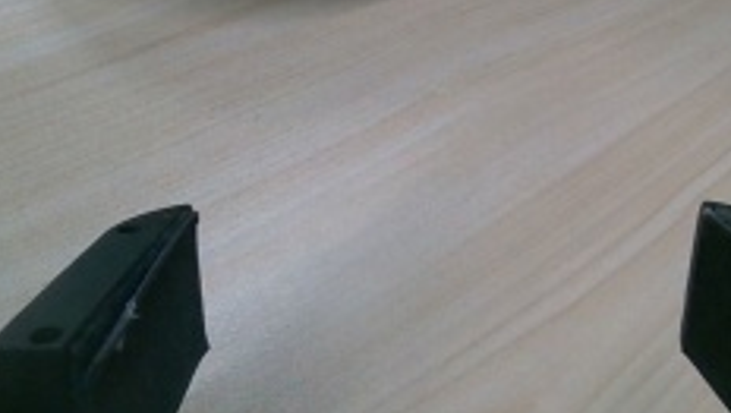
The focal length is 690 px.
Input: Give me the depth of the surface at (102,326).
1) 1.7 inches
2) 4.3 inches
3) 2.7 inches
Output: 3
Input: Give me the depth of the surface at (140,26).
1) 24.3 inches
2) 6.8 inches
3) 12.8 inches
4) 46.1 inches
Output: 2
Input: whats closer to the camera the surface at (14,99) or the surface at (701,288)
1) the surface at (701,288)
2) the surface at (14,99)
Output: 1
Input: Distance from the surface at (140,26) to the surface at (571,209)?
1) 4.7 inches
2) 10.0 inches
Output: 1
Input: Estimate the distance from the camera to the surface at (165,108).
1) 3.1 inches
2) 6.4 inches
3) 1.5 inches
Output: 2
Input: I'd like the distance from the camera to the surface at (445,348).
1) 11.3 inches
2) 3.2 inches
3) 6.0 inches
Output: 3
Input: Where along the depth axis is the surface at (571,209), counting from the camera?
1) 3.9 inches
2) 7.0 inches
3) 2.2 inches
4) 1.2 inches
Output: 2
